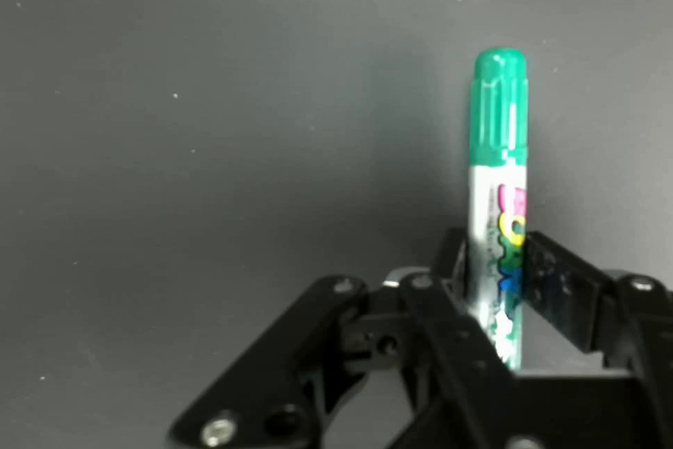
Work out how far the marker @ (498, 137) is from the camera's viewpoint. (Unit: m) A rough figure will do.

0.15

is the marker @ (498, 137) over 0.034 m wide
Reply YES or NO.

NO

